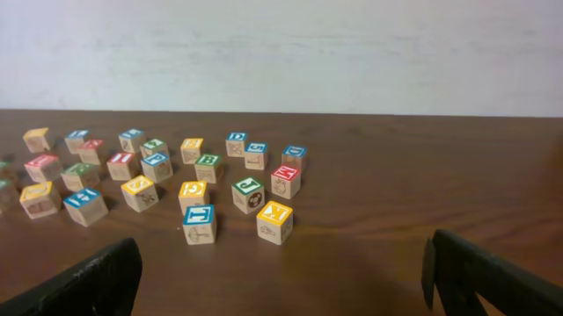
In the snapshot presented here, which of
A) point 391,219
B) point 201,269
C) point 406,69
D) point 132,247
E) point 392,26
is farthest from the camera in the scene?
point 406,69

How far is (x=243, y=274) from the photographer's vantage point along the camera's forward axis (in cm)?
28.0

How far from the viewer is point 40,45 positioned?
58.3 centimetres

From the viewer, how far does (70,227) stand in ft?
1.097

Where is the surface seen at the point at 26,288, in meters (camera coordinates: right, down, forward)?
(-0.238, 0.125, 0.268)

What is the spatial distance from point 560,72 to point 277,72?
54.7 cm

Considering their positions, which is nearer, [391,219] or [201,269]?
[201,269]

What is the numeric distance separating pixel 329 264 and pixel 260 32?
17.26 inches

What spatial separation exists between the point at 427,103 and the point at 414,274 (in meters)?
0.430

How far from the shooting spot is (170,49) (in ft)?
1.867

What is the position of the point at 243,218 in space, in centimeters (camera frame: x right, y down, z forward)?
(-4.3, 7.4, 34.6)

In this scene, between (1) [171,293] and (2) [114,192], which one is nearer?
(1) [171,293]

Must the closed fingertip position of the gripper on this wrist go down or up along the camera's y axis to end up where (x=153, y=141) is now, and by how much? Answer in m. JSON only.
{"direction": "up", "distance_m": 0.059}

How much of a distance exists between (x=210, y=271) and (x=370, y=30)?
1.610 ft

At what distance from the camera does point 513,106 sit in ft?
1.924

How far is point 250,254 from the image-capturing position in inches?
11.83

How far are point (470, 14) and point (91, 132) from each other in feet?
2.415

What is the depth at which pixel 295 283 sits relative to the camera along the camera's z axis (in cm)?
27.1

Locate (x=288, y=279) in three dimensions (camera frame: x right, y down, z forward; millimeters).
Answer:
(10, 119, 275)

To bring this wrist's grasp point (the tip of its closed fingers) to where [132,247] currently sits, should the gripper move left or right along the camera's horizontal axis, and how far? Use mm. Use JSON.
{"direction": "left", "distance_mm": 46}

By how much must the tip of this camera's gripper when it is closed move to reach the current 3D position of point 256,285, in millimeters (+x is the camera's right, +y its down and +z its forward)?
(-21, 87, 174)

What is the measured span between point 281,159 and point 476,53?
439 millimetres

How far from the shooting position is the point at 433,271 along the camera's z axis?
92mm

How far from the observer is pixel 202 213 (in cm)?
31.0

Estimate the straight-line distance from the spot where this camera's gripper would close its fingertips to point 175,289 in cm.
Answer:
21.7

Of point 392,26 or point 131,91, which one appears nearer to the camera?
point 392,26

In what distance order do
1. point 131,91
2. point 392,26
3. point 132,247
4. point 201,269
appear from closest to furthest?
1. point 132,247
2. point 201,269
3. point 392,26
4. point 131,91
